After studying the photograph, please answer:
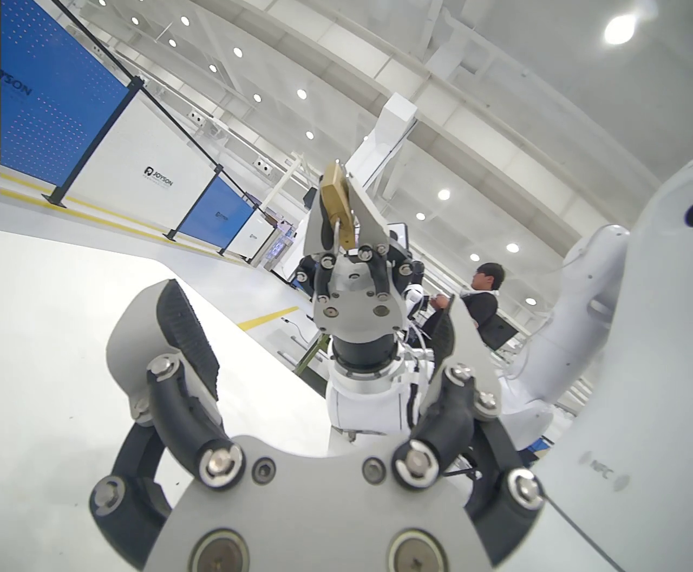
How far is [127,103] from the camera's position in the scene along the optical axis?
73.46 inches

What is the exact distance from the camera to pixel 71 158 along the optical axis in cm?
177.5

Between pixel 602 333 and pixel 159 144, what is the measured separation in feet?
10.34

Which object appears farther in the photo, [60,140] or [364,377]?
[60,140]

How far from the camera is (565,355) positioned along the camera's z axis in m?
0.37

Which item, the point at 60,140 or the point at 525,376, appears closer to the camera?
the point at 525,376

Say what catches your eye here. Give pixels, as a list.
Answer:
- key (337, 234)

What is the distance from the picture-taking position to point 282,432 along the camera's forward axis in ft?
1.34

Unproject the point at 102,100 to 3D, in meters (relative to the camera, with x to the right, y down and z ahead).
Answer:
(-1.620, -1.358, 1.702)

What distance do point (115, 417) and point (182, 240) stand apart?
3.83 metres

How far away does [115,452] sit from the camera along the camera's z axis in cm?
21.3

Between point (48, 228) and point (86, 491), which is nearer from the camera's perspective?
point (86, 491)

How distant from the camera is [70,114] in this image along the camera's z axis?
1583mm

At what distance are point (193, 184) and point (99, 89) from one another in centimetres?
144.6

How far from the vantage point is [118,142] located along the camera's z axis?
200.7 cm

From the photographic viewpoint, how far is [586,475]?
0.551 ft

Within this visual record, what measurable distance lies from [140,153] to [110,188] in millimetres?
421

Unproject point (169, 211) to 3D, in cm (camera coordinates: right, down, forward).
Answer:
(-189.6, -92.8, 303.7)
